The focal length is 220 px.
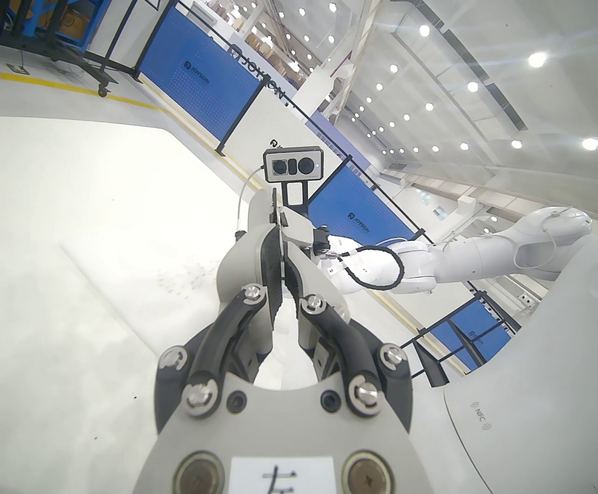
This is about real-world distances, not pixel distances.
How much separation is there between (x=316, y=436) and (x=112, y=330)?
10.85 inches

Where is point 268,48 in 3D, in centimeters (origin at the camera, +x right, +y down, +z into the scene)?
(-60.1, -533.8, 574.8)

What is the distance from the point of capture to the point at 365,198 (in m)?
3.156

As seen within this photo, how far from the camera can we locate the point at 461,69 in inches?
160.12

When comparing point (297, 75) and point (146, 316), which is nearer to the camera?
point (146, 316)

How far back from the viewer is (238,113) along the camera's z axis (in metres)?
2.942

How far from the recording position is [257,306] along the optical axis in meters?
0.089

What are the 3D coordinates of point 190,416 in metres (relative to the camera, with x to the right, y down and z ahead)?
(-0.026, 0.043, 0.055)

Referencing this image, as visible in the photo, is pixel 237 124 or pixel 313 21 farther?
pixel 313 21

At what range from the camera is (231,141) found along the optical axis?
3.112 meters

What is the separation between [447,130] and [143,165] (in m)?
7.153

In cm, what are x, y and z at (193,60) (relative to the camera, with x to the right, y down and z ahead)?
(-124.5, -236.4, 269.3)

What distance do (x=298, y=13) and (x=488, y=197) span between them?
21.897ft

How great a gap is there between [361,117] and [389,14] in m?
2.671

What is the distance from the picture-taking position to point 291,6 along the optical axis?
5.186m

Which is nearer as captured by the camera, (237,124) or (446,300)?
(237,124)

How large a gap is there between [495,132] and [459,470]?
6.706m

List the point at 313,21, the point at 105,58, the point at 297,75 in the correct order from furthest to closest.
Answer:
1. the point at 297,75
2. the point at 313,21
3. the point at 105,58

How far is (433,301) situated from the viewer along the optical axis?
388.0 centimetres

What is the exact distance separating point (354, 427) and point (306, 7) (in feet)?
25.112

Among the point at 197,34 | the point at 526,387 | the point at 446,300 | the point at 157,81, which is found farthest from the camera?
the point at 446,300

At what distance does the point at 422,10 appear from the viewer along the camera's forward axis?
12.092 ft

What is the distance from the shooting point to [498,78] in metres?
3.675
